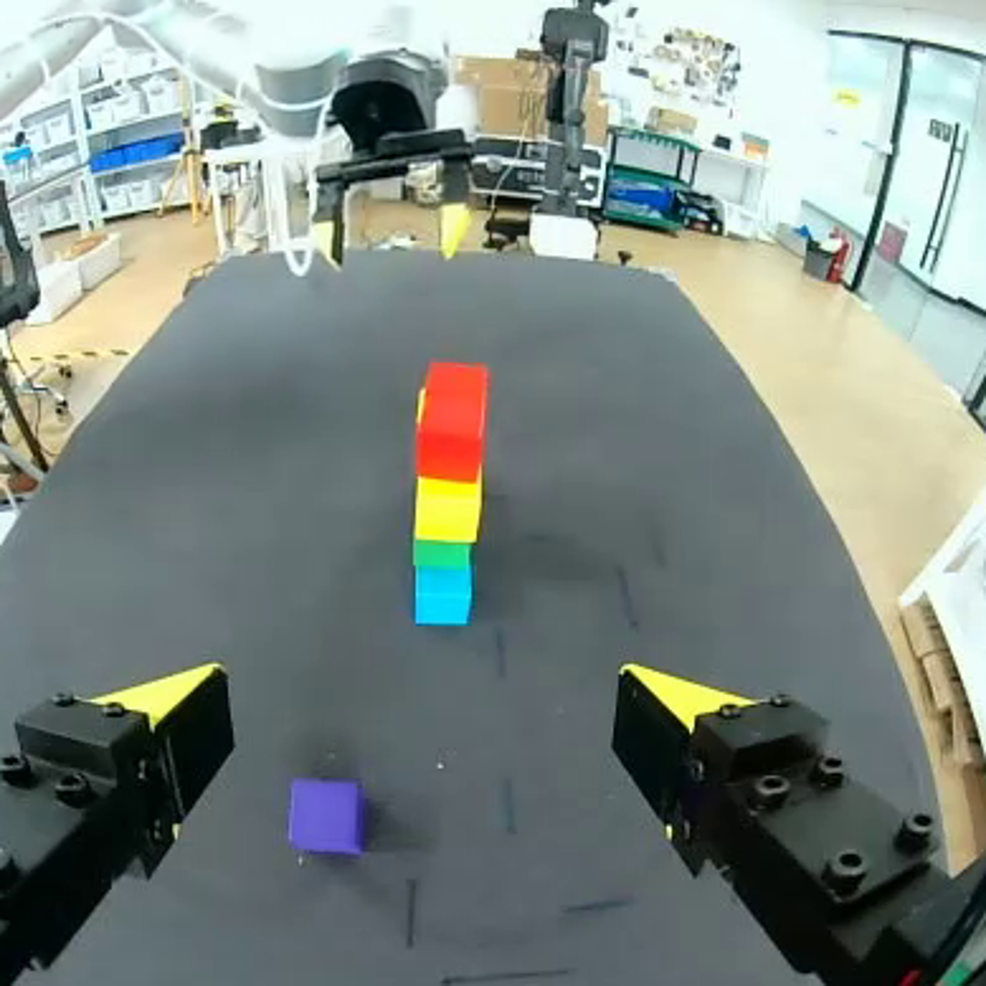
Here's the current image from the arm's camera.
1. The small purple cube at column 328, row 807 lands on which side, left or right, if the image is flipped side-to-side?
Right.
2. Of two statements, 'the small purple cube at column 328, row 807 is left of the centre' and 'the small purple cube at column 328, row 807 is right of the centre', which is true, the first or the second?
The first.
